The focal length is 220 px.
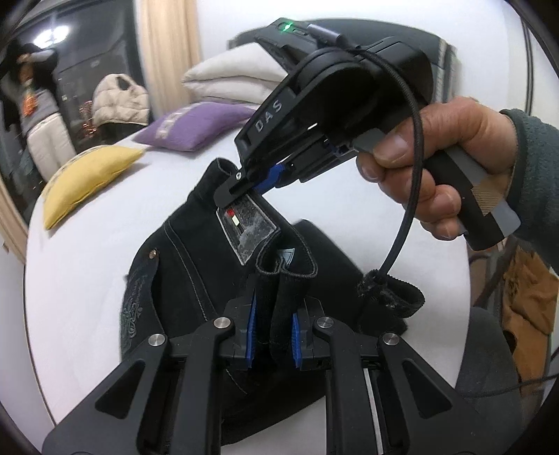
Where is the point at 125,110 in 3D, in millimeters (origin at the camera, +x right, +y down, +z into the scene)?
(-1295, -1019, 1335)

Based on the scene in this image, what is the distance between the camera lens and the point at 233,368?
0.065 metres

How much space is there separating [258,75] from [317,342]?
135.0cm

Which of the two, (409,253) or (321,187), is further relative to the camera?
(321,187)

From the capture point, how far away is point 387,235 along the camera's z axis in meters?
0.334

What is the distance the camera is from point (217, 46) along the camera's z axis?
1732 millimetres

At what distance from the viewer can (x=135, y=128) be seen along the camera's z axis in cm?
151.4

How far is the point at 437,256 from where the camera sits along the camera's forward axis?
28.6cm

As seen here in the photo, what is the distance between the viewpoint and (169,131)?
640 mm

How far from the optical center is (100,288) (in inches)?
11.02

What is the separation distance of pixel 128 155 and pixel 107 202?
20.5 cm

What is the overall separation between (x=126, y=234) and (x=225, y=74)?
1227mm

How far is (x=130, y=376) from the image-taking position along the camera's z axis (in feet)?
0.150

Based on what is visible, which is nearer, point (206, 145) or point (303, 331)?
point (303, 331)

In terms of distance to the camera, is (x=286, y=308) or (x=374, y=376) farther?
(x=286, y=308)

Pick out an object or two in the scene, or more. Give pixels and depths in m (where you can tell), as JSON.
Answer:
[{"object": "purple cushion", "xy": [198, 126], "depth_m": 0.657}, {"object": "white bed", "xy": [87, 217]}, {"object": "yellow cushion", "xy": [87, 178]}, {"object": "grey waist label", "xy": [246, 228]}]

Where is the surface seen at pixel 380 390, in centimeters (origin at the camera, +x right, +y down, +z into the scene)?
(3.7, 5.7, 5.4)

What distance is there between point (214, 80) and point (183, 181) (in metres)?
1.108
